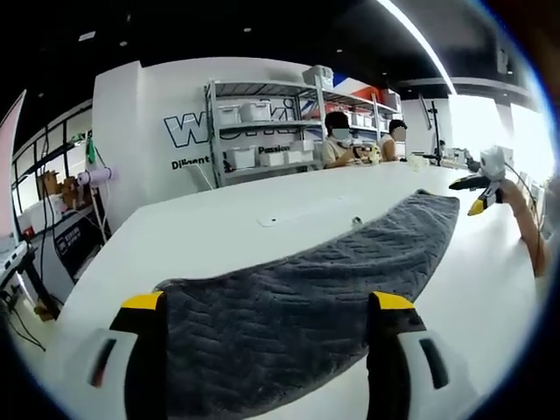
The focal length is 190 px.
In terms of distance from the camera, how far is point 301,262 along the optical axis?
0.804 ft

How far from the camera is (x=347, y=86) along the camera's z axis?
3.531 metres

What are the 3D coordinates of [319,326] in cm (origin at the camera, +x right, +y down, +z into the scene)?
(4.0, 10.4, 14.1)

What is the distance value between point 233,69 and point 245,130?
1.174 metres

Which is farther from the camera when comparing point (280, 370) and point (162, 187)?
point (162, 187)

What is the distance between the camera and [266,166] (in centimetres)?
247.7

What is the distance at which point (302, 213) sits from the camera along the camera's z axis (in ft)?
1.493

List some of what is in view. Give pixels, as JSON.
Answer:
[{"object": "shelving rack", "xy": [262, 127]}]

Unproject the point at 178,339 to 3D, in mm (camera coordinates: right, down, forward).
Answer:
(-93, 122, 128)

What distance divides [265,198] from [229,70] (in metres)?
2.985

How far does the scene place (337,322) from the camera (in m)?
0.141

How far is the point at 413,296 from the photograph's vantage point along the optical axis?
0.481ft

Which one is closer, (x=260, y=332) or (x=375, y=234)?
(x=260, y=332)

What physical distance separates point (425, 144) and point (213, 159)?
17.676 ft

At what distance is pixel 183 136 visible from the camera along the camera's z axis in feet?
7.692

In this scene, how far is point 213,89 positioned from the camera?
178.8 cm

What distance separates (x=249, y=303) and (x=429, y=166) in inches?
69.22

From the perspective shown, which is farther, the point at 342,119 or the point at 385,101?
the point at 385,101
